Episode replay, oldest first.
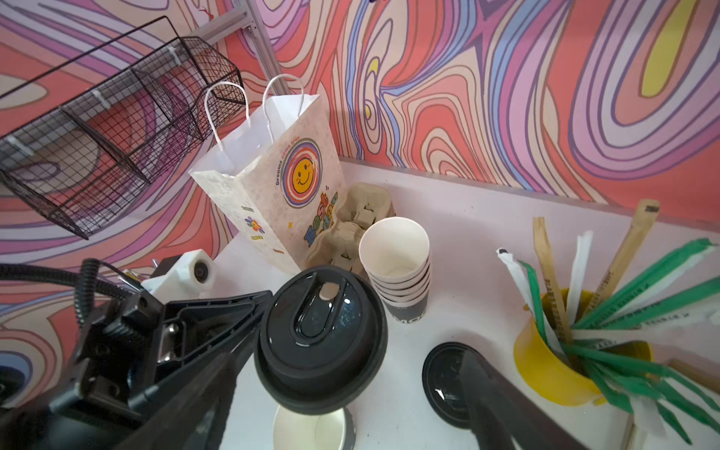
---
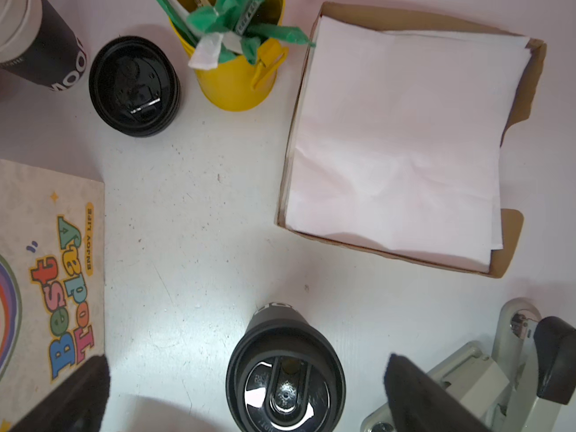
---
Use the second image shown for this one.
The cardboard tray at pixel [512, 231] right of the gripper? yes
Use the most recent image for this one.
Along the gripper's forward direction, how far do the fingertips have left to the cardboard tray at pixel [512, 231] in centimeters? Roughly 17.5 centimeters.
